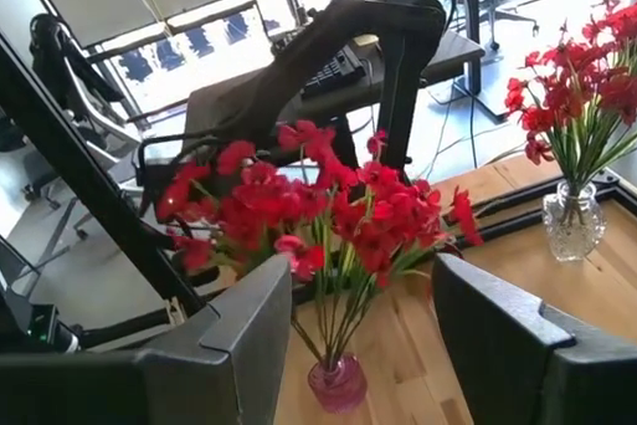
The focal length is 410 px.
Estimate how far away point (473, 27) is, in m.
2.429
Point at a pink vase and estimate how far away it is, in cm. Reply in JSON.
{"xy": [338, 385], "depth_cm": 49.6}
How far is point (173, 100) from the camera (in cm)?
306.8
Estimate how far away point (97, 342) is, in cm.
70.3
